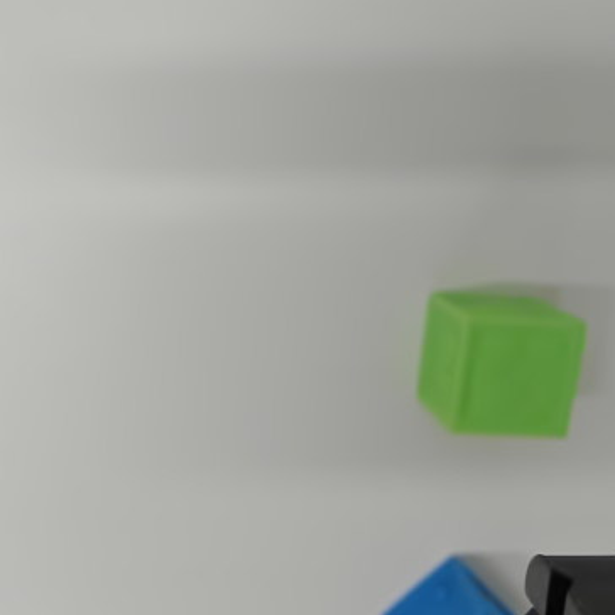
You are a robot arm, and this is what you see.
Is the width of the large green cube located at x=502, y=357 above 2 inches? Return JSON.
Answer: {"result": true}
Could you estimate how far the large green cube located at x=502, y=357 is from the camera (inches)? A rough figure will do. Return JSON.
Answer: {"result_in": 15}
